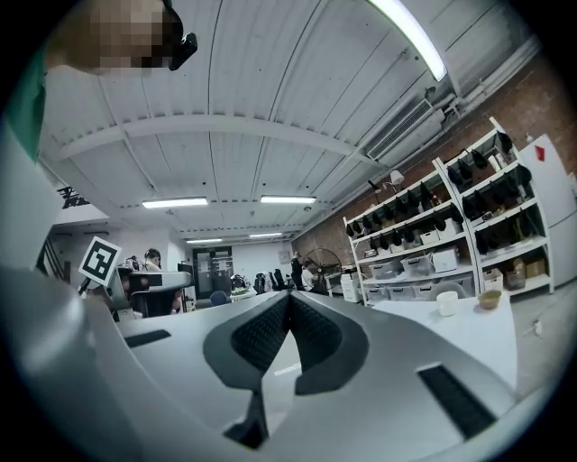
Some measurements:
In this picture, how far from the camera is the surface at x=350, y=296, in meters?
About 3.310 meters.
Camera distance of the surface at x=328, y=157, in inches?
It's 98.4 inches away.
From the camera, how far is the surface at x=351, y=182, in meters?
I'd say 3.468 meters.
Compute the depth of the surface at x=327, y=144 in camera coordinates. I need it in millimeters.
Roughly 1956 millimeters.
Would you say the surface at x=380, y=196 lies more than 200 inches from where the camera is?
No
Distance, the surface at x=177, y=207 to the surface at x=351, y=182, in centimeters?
Just about 477.3 centimeters.
